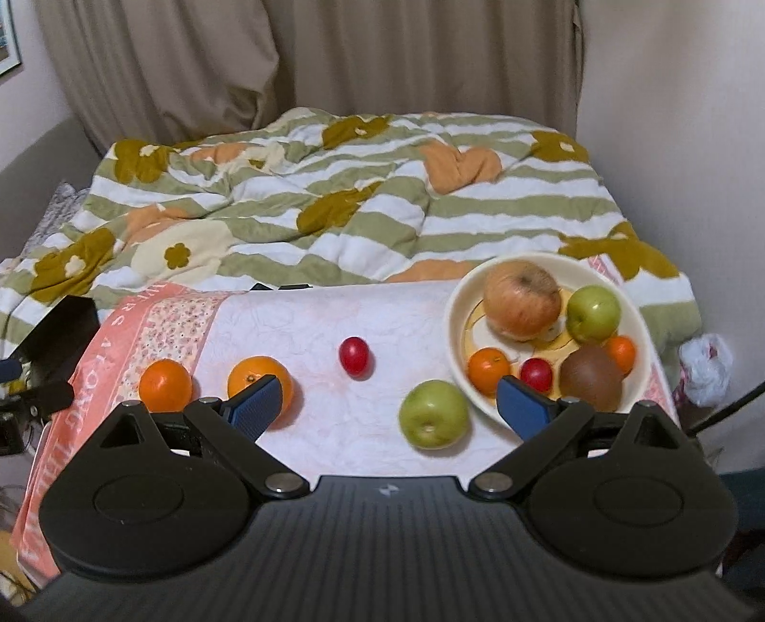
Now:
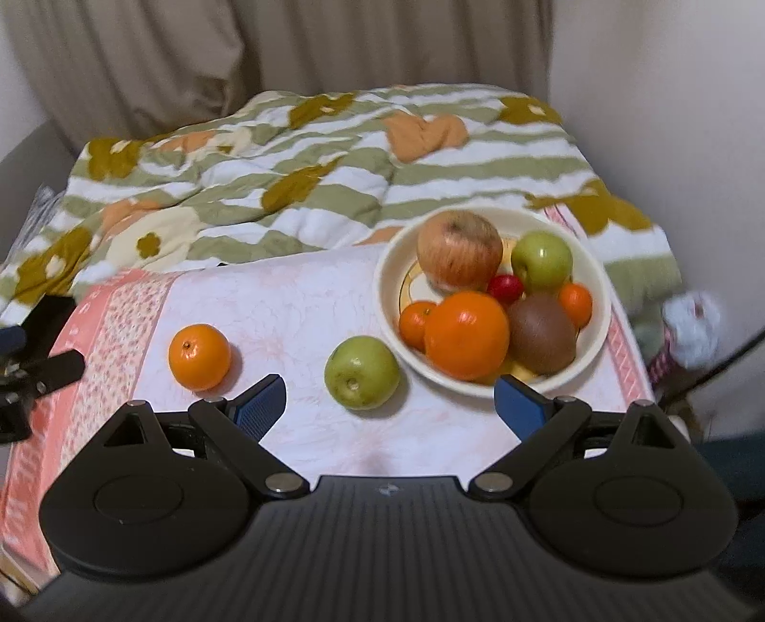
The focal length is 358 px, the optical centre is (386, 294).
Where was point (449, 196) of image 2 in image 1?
[485, 232]
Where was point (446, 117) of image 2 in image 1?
[481, 150]
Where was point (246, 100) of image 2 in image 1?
[278, 115]
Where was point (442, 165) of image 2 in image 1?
[477, 199]
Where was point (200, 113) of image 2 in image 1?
[230, 123]
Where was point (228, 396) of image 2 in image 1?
[289, 429]
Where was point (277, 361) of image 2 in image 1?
[340, 397]
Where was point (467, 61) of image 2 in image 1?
[499, 92]
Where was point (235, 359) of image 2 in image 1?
[297, 393]
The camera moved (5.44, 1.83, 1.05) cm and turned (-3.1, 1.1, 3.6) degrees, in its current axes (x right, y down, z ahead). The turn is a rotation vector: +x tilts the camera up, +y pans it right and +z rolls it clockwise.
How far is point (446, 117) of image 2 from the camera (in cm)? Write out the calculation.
In image 1: (481, 150)
Lens distortion: too large to triangulate
Depth ≈ 84.0 cm
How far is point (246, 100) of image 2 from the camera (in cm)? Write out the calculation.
In image 1: (278, 115)
Lens distortion: too large to triangulate
Depth ≈ 119.5 cm
